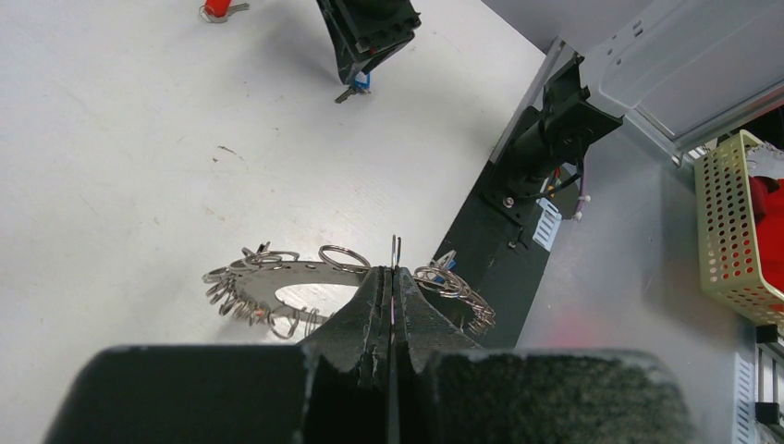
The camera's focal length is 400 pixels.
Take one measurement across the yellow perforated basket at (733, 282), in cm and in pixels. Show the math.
Actual size ≈ 27.7 cm
Opposite edges: (721, 145), (746, 317)
Size in pixels = √((746 − 721)² + (317 − 145)²) = 174 px
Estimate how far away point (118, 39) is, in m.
0.383
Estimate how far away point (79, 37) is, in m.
0.369
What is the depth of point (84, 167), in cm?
33.1
